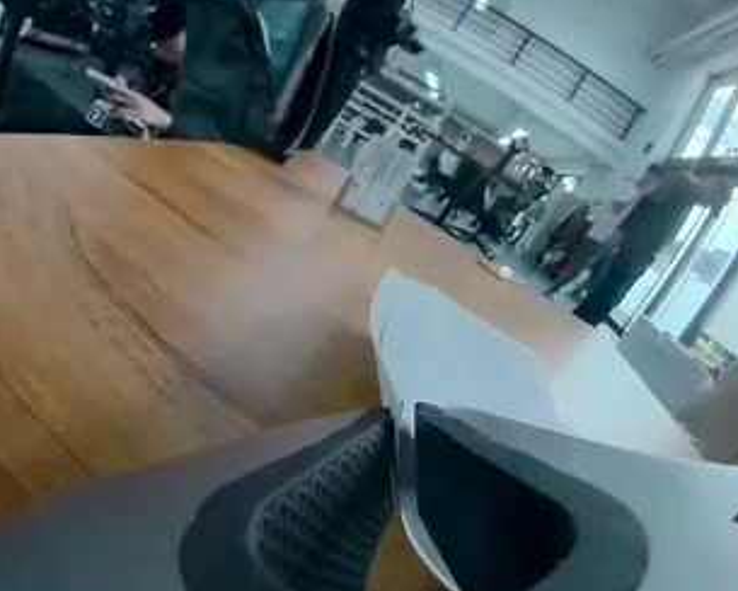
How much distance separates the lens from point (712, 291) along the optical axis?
271.9cm

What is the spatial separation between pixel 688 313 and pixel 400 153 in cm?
390.1

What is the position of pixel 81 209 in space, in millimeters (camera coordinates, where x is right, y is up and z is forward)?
(-213, 55, 229)

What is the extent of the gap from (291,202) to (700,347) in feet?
12.596

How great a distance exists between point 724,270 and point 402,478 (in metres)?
4.269

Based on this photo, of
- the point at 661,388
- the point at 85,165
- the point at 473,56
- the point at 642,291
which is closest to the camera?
the point at 85,165

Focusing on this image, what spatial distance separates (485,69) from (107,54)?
18.818 feet

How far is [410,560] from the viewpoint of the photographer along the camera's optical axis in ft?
0.560

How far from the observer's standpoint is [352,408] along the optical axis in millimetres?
233

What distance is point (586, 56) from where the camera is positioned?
14.638 ft

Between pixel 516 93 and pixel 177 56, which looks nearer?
pixel 177 56

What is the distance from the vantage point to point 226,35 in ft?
1.884

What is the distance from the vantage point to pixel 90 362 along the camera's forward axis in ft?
0.507

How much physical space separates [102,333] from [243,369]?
78 millimetres

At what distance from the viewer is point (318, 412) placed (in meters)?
0.215

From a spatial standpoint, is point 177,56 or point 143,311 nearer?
point 143,311

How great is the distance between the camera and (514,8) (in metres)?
4.479

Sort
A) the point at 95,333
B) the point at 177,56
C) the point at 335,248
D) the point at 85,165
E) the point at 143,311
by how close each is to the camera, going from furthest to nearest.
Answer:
the point at 177,56 → the point at 335,248 → the point at 85,165 → the point at 143,311 → the point at 95,333

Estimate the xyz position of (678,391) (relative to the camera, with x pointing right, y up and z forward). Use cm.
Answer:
(210.4, -75.5, 206.7)

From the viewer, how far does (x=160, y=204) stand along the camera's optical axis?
0.299m

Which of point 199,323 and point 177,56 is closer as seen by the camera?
point 199,323

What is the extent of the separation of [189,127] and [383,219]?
52.7cm

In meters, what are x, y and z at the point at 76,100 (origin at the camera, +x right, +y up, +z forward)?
(-0.847, 0.509, 0.794)
